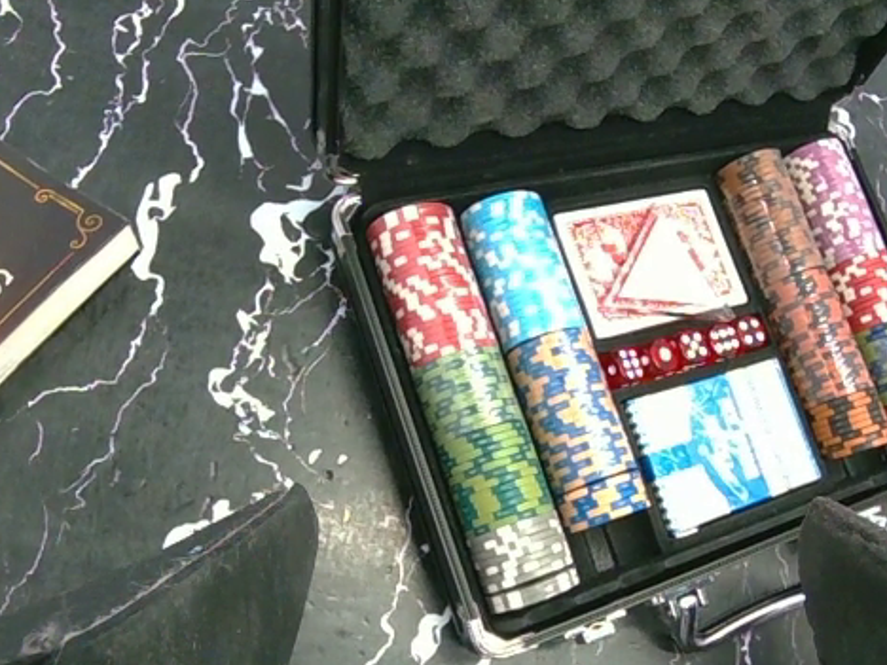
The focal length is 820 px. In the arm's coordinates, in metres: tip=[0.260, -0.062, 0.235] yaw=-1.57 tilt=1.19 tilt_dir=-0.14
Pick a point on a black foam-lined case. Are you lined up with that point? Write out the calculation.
Black foam-lined case: pixel (575, 76)
Going straight down, the gripper lands at: (373, 596)
Gap right in the image ≈ 0.062 m
Gap up in the image ≈ 0.224 m
Image right, in the arm's axes = (cos(yaw), sin(yaw)) = (cos(-1.57), sin(-1.57)) = (0.001, -1.000)
Image up, in the arm's axes = (-sin(yaw), cos(yaw)) = (1.000, 0.001)
Move = gap right × image right + gap up × image up = 0.062 × (0.001, -1.000) + 0.224 × (1.000, 0.001) = (0.224, -0.062) m
Goal = tip + move = (0.260, -0.062) + (0.224, -0.062) = (0.484, -0.124) m
Distance to move = √(0.224² + (-0.062)²) = 0.232 m
Lined up (within 0.02 m)? 0.232 ≥ 0.02, so no
